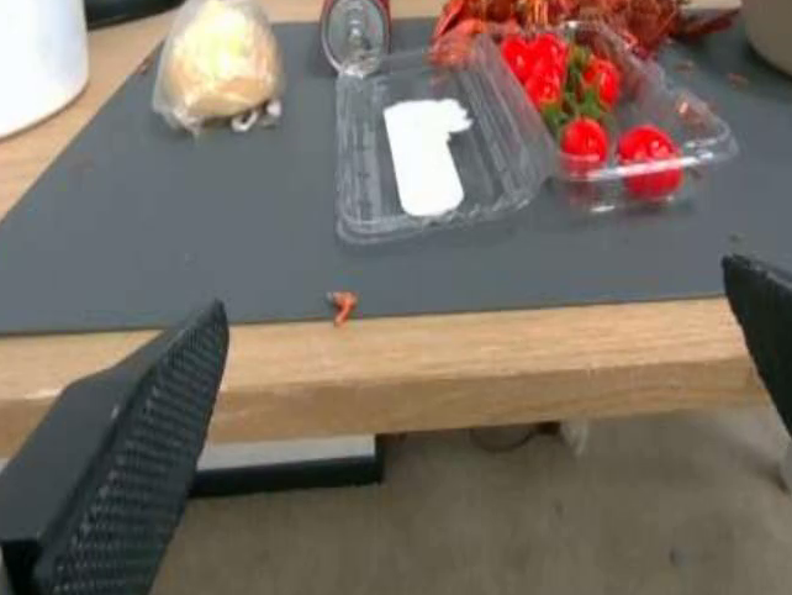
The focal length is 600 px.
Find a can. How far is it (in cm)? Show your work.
Location: (354, 22)
Edge pixels: (324, 5), (389, 7)
Size in pixels = sqrt((389 - 324)^2 + (7 - 5)^2) = 65 px
Physical size ≈ 5.0 cm
Depth = focal length * physical size / size in pixels = 600 * 5.0 / 65 = 46.2 cm
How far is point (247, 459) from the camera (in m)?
1.17
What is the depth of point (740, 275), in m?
0.11
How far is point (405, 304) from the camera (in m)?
0.27
